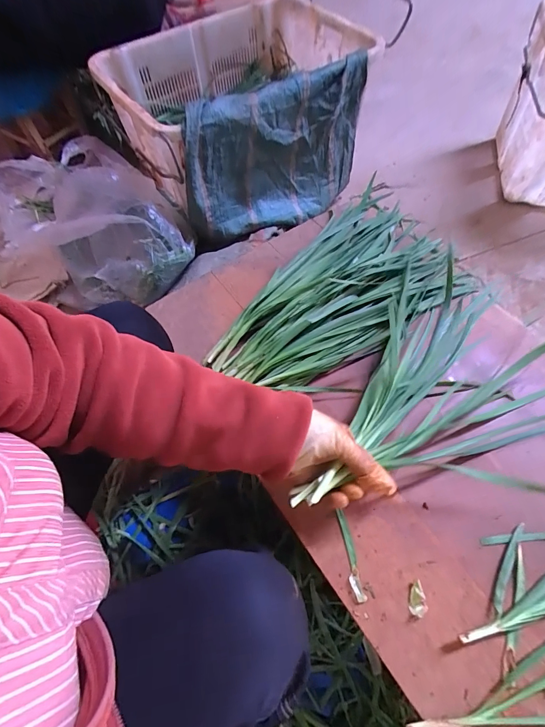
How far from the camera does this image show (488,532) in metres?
0.38

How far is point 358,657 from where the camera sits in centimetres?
54.5

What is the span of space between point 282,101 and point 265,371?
661 millimetres

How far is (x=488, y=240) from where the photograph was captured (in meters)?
1.05

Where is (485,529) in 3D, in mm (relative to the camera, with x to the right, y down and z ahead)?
(226, 177, 382)

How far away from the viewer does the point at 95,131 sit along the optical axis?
1.15 meters

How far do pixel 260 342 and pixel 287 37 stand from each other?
1047 millimetres

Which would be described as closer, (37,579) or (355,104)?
(37,579)

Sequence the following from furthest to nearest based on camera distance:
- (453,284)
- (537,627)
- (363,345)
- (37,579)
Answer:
(453,284)
(363,345)
(537,627)
(37,579)

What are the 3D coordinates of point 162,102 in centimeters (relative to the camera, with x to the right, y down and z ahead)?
(-30.9, -73.0, 100.8)

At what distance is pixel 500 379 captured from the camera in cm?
43.3

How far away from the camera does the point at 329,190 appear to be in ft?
3.46

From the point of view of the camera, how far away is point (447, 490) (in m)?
0.40

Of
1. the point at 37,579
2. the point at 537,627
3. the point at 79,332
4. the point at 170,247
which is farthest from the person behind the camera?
the point at 170,247

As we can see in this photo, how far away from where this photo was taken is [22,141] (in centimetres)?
110.7

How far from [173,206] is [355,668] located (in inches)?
41.08

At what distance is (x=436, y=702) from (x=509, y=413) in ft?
1.01

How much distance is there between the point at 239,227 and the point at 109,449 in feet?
2.63

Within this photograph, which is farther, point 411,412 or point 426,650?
point 411,412

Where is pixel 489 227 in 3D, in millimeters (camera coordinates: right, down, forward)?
(650, -407, 1078)

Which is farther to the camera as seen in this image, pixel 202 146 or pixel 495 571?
pixel 202 146

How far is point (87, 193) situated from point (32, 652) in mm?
965

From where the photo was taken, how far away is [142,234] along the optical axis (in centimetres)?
83.3
